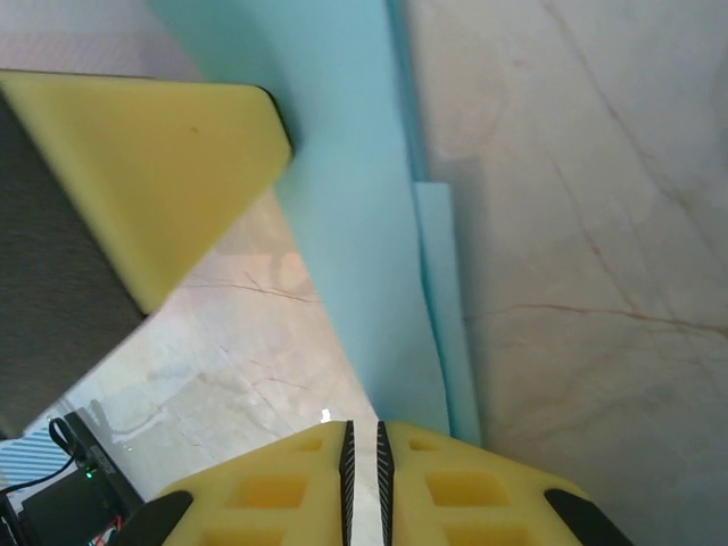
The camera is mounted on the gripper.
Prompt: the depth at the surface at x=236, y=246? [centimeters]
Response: It's about 12 centimeters away.

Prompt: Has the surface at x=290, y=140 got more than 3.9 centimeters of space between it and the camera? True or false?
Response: true

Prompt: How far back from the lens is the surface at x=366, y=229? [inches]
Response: Its depth is about 3 inches.

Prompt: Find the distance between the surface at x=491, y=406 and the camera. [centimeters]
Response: The depth is 8 centimeters.

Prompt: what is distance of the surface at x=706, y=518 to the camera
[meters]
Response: That's 0.06 meters.

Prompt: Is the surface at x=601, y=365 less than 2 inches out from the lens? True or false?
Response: false

